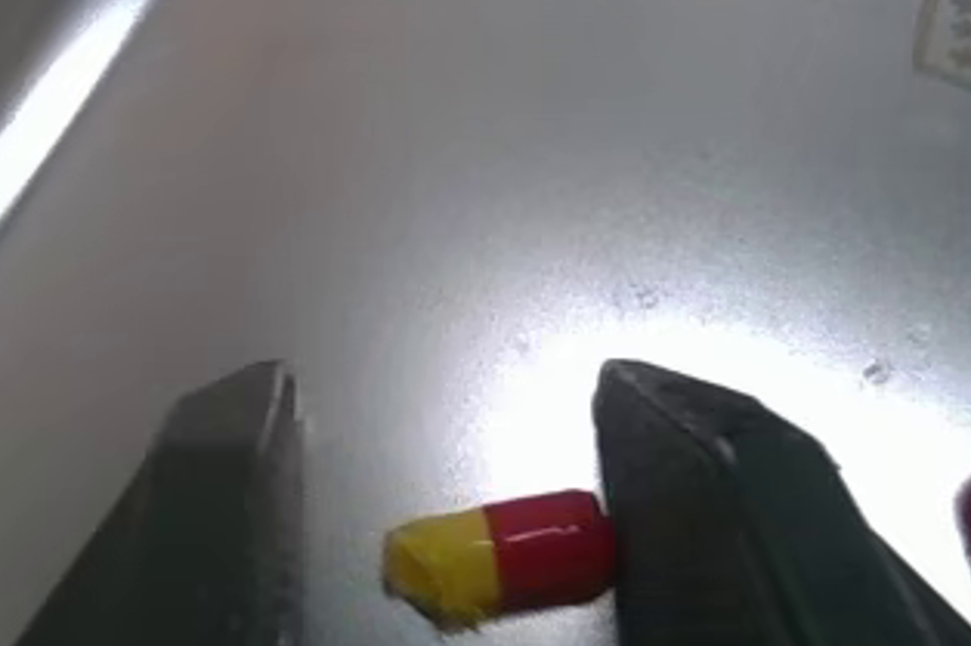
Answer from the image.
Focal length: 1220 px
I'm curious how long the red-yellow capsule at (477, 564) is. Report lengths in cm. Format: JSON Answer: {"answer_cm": 1.9}
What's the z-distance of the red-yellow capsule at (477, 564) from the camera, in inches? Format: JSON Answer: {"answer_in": 3.8}
